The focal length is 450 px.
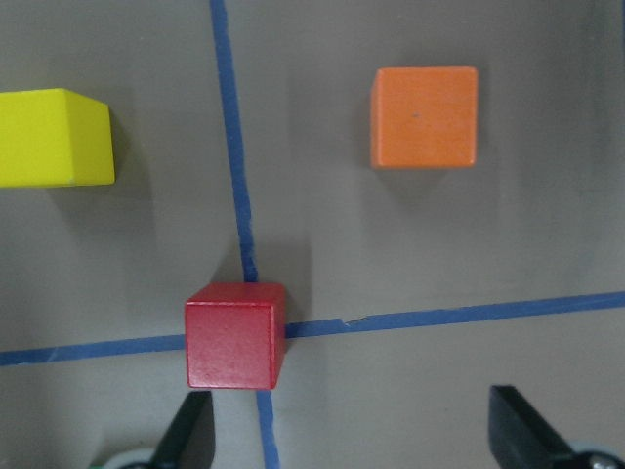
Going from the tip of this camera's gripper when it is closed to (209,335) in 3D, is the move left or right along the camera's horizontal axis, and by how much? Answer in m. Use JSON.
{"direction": "left", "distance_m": 0.068}

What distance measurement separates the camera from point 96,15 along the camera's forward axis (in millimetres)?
275

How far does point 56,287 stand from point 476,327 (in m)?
0.27

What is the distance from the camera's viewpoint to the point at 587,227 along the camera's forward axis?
0.28 metres

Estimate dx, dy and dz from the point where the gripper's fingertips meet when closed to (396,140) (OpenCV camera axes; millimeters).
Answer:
(30, -106, 68)

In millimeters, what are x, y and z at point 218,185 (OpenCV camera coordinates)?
(-60, -32, 283)

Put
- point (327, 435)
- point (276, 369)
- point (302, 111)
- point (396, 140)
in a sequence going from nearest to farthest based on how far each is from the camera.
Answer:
point (396, 140), point (276, 369), point (302, 111), point (327, 435)

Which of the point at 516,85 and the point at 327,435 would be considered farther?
the point at 327,435

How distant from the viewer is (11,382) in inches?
11.91

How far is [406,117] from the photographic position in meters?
0.23

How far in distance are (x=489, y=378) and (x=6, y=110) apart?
0.32m

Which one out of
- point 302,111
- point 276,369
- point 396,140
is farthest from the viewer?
point 302,111

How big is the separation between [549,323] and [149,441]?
0.27 metres

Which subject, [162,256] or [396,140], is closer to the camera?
[396,140]

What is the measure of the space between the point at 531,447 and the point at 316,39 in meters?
0.24

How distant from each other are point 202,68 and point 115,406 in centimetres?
22.6

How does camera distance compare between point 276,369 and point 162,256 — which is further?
point 162,256

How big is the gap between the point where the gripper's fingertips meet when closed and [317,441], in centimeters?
15.7

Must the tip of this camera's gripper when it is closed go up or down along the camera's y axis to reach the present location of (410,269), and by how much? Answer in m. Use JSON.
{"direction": "up", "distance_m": 0.037}

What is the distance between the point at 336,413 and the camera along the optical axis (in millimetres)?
295

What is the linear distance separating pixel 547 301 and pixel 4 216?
34.9cm

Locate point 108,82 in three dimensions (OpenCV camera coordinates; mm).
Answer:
(-126, -95, 279)

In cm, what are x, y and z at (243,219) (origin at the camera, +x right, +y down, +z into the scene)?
(-4.4, -1.1, 28.5)

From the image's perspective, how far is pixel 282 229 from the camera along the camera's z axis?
0.28 m

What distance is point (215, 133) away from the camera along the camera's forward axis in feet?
0.92

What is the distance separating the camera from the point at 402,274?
0.933 ft

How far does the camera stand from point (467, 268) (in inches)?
11.11
